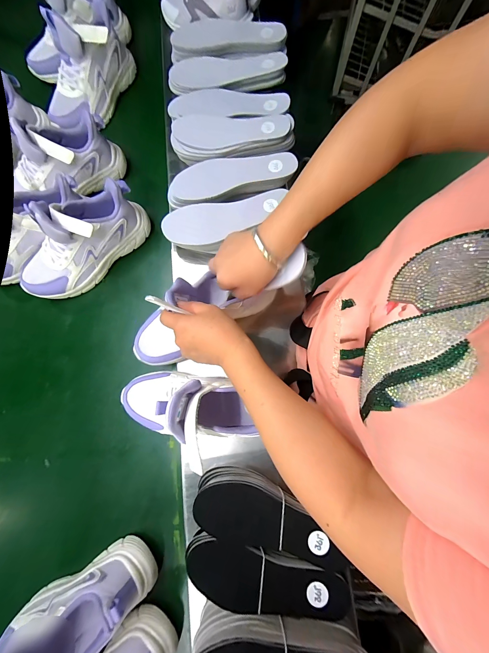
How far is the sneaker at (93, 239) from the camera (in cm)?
45.9
